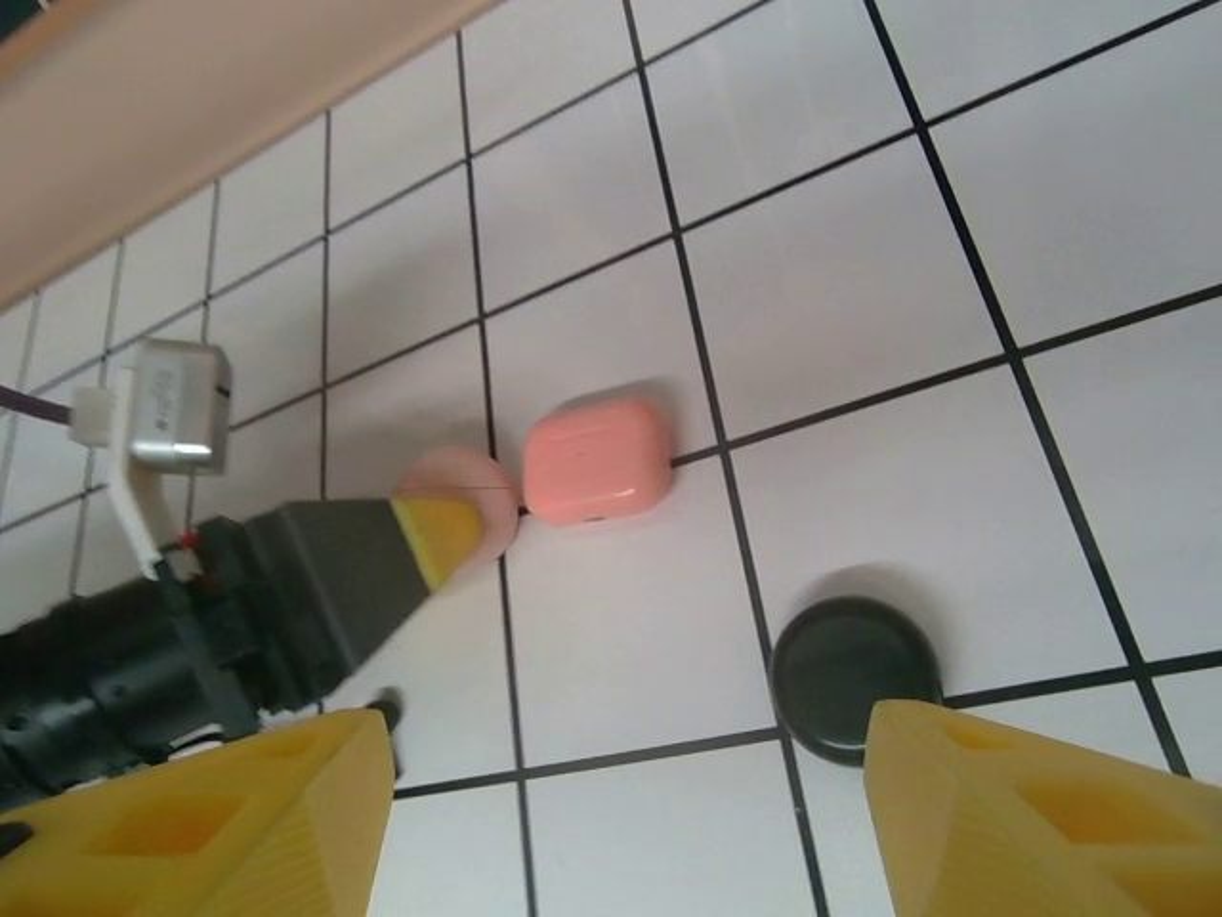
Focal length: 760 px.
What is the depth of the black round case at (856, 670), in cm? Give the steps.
Real span ~ 4.9 cm
Endpoints: (785, 725), (915, 625)
Apparent span = sqrt((915 - 785)**2 + (725 - 625)**2) = 164 px
Distance from the camera = focal length * real span / apparent span = 760 * 4.9 / 164 = 22.7 cm
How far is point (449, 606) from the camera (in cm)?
31.2
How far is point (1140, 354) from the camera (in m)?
0.23
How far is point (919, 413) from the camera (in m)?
0.25
